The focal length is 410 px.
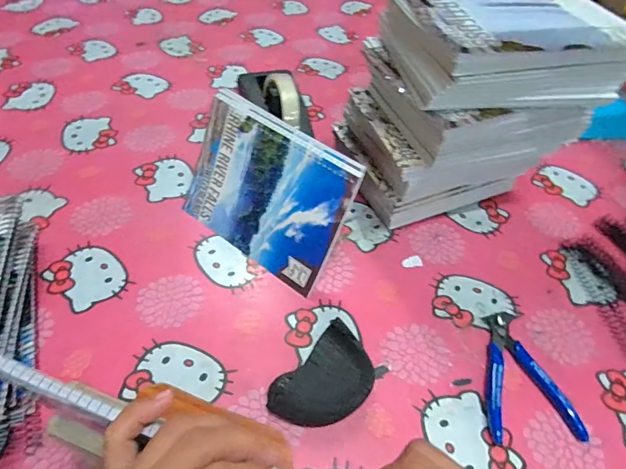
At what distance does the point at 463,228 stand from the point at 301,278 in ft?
0.750

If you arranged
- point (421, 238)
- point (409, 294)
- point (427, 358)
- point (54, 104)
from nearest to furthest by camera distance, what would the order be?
point (427, 358) < point (409, 294) < point (421, 238) < point (54, 104)

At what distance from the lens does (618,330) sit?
45.7cm

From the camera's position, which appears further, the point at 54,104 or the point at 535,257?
the point at 54,104

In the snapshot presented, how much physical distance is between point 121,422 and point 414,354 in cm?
29.4

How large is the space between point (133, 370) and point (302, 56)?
0.646 m

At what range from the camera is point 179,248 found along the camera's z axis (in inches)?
18.42

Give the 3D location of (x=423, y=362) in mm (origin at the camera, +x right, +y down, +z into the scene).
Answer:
(108, 127, 414)

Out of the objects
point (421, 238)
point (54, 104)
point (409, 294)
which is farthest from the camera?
point (54, 104)

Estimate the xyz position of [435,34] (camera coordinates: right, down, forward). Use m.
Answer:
(0.103, -0.170, 0.358)

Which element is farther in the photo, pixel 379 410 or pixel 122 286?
pixel 122 286

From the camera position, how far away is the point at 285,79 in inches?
19.53

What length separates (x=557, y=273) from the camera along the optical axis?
50.2 centimetres

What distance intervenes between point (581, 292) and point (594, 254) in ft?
0.228

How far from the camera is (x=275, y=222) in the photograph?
44.8cm

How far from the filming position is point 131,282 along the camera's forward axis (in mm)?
436

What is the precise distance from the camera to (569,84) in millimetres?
398

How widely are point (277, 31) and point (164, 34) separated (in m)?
0.227

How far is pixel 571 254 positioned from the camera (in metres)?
0.521

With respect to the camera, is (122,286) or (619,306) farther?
(619,306)

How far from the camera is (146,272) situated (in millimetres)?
445

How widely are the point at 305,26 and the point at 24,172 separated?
61.9cm

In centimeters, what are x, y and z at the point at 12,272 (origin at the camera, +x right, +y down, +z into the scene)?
(-26.9, 3.4, 35.4)
